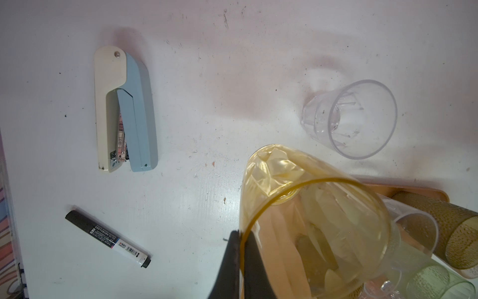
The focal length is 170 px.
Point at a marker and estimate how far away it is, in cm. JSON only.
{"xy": [80, 220], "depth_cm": 26.0}
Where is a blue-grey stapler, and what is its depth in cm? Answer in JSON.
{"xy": [123, 97], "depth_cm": 20.9}
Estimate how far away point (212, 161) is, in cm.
27.2
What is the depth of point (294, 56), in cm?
25.2
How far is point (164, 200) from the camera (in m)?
0.28
